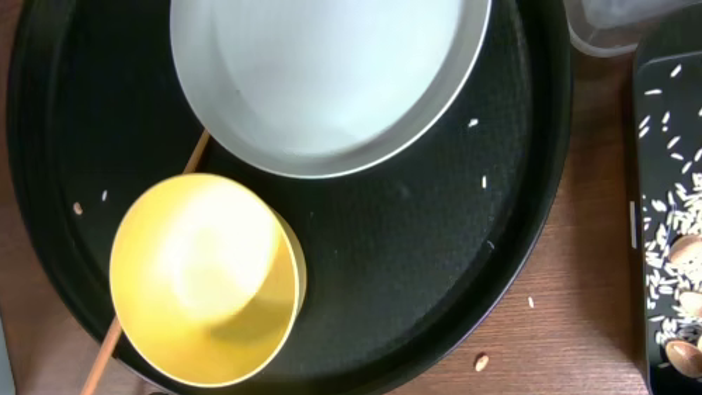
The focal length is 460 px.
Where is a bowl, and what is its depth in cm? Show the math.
Location: (207, 269)
Endpoints: (139, 352), (268, 207)
Apparent span = √((268 − 139)² + (352 − 207)²) = 194 px
Physical span ≈ 11.5 cm
Distance = focal length × physical span / apparent span = 460 × 11.5 / 194 = 27.3 cm
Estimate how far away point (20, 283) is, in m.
0.358
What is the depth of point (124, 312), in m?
0.277
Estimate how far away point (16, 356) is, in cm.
36.5
